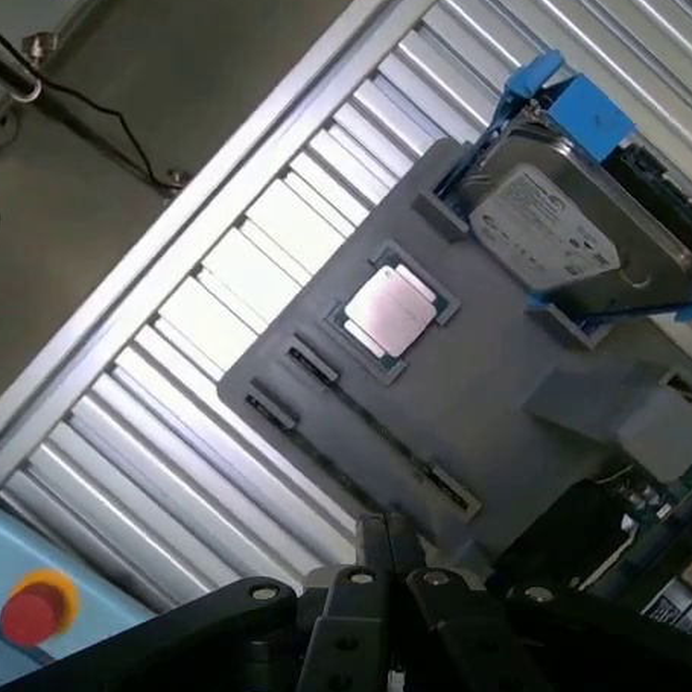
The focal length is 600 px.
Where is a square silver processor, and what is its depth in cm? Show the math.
Location: (390, 312)
Edges: (362, 342), (419, 281)
Size in the image = sqrt((419 - 362)**2 + (342 - 281)**2) = 83 px
Physical size ~ 4.8 cm
Distance from the camera = focal length * physical size / size in the image = 600 * 4.8 / 83 = 34.7 cm
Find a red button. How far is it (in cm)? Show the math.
Location: (34, 612)
Edges: (17, 591), (48, 637)
Size in the image = sqrt((48 - 17)**2 + (637 - 591)**2) = 55 px
Physical size ~ 2.9 cm
Distance from the camera = focal length * physical size / size in the image = 600 * 2.9 / 55 = 31.6 cm
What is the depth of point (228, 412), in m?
0.366
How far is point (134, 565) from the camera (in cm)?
37.0
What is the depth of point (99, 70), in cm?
116.4
